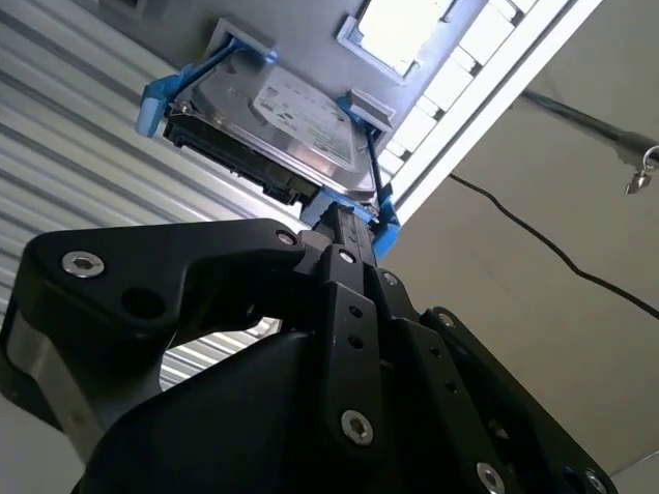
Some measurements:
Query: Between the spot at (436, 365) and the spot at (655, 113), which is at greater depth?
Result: The spot at (655, 113).
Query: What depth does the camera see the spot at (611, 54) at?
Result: 1025 mm.
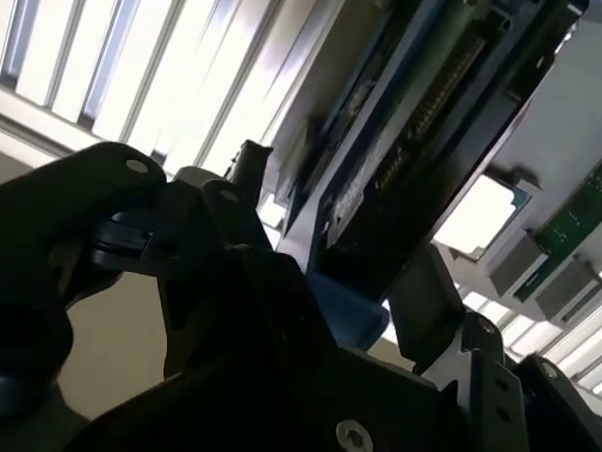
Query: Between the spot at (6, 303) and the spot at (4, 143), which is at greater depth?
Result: The spot at (4, 143).
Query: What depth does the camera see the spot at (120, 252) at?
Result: 98 mm.
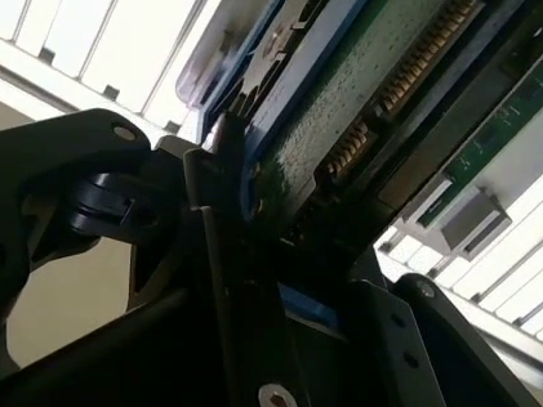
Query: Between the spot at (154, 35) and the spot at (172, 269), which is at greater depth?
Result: The spot at (154, 35).
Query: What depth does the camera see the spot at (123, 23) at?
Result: 269 mm.
